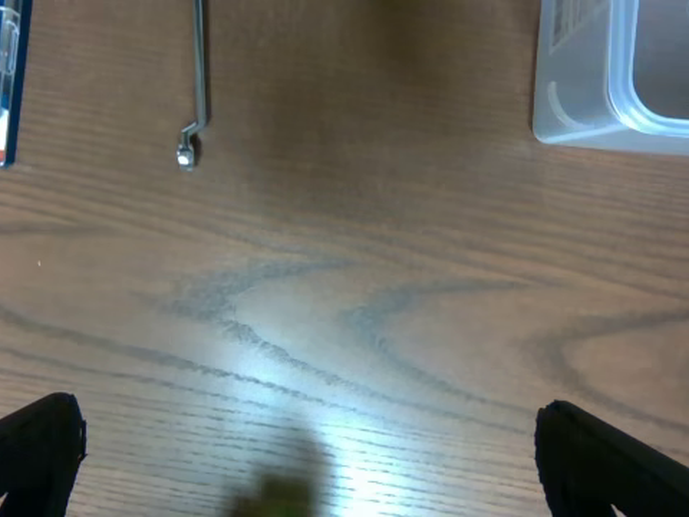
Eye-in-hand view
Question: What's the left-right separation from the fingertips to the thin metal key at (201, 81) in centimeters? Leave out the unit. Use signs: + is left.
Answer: +6.2

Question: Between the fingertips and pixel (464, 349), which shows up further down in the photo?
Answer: the fingertips

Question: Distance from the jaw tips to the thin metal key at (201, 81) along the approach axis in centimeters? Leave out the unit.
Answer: 21.1

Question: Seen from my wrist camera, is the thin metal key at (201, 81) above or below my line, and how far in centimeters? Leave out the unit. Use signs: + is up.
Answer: +4.7

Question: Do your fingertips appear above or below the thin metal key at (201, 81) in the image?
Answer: below

